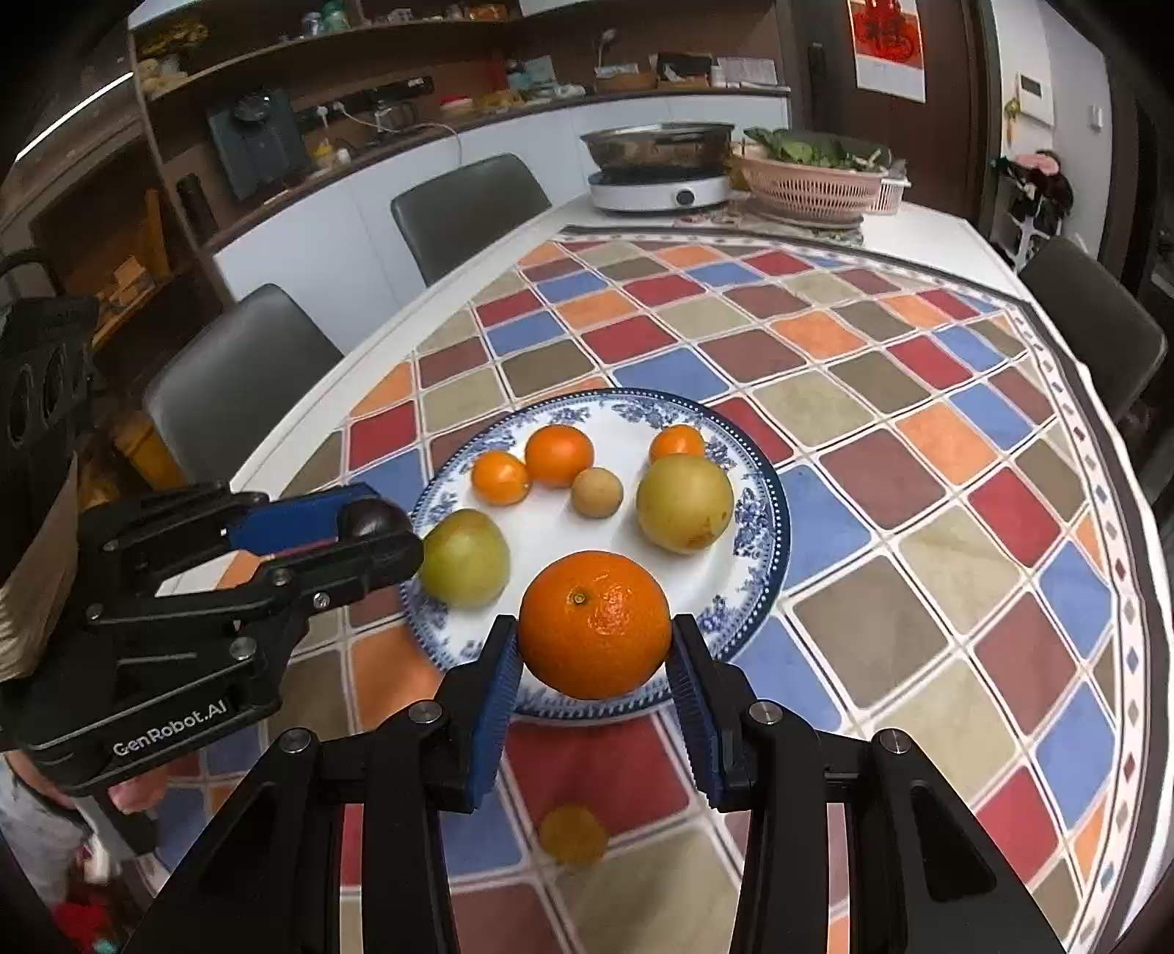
Input: gripper aperture needed for the orange at column 593, row 617?
Output: A gripper closing on the orange at column 593, row 617 needs an opening of about 1.5 inches.
Input: Could you check which is nearer to the camera, the blue-and-white plate or the orange at column 593, row 617?
Output: When the blue-and-white plate and the orange at column 593, row 617 are compared by distance to the camera, the closer is the orange.
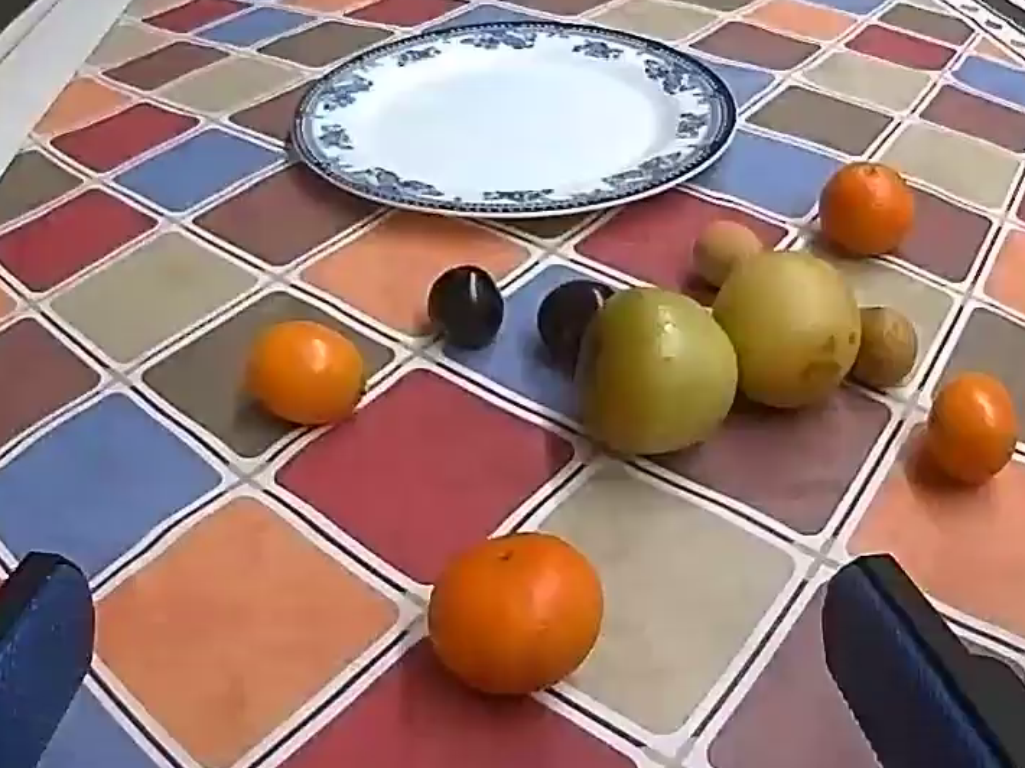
Input: gripper aperture needed for the big orange at column 520, row 602?
Output: A gripper closing on the big orange at column 520, row 602 needs an opening of about 1.5 inches.
Input: Could you check which is nearer to the camera, the blue-rimmed white plate or the big orange at column 520, row 602?
Output: When the blue-rimmed white plate and the big orange at column 520, row 602 are compared by distance to the camera, the closer is the big orange.
